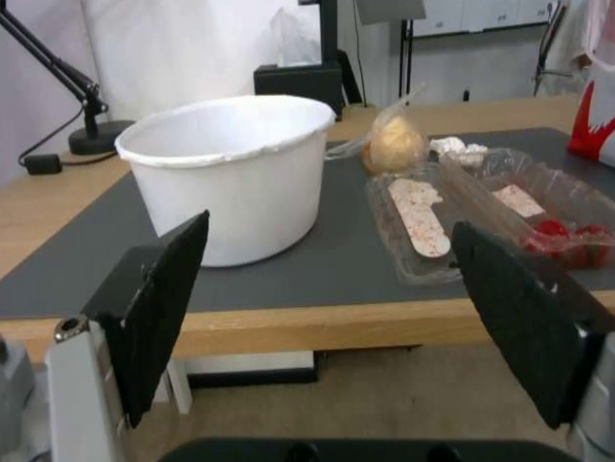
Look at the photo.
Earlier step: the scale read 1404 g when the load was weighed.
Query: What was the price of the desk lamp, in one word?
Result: Unknown
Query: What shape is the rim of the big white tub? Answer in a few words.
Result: Round
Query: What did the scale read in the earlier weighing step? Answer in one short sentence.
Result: The scale read 1404 g.
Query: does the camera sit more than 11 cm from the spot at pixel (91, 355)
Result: Nope.
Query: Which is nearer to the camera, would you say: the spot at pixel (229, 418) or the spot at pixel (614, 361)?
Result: The spot at pixel (614, 361).
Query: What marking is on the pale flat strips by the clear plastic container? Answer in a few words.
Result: Small reddish speckles
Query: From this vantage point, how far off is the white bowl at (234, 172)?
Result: 26.0 cm.
